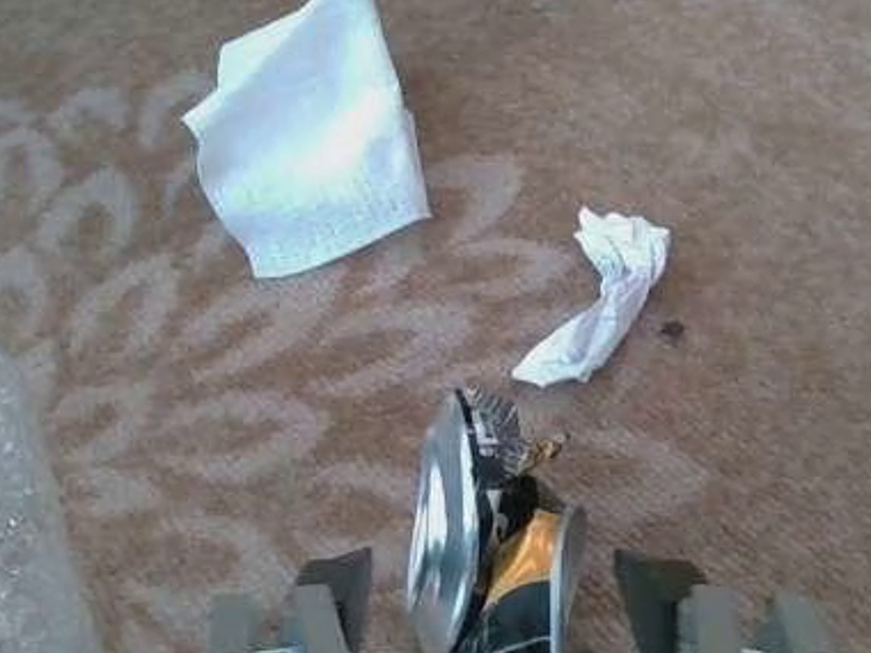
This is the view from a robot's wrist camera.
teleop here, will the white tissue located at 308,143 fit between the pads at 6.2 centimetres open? no
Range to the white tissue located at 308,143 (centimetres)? 33.1
